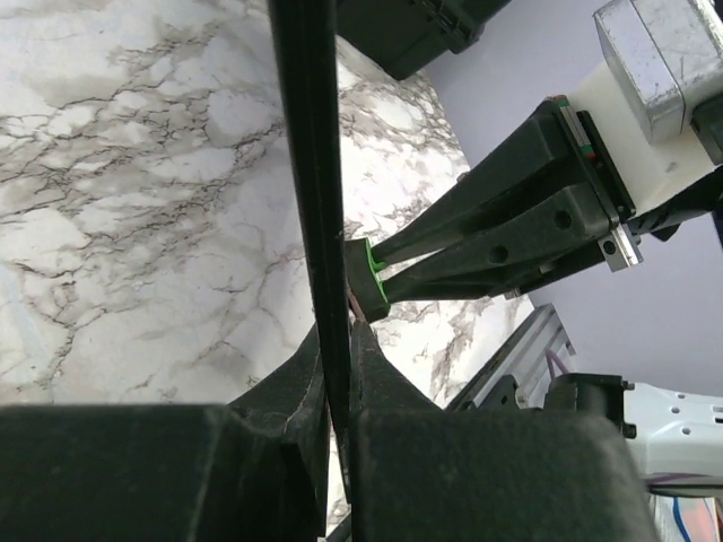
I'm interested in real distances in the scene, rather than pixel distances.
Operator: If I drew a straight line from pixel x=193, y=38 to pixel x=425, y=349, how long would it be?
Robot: 0.358 meters
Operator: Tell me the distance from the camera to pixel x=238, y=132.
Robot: 0.375 meters
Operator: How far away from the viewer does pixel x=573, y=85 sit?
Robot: 0.589 meters
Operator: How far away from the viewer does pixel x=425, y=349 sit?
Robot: 0.461 meters
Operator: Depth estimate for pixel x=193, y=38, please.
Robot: 0.371 meters
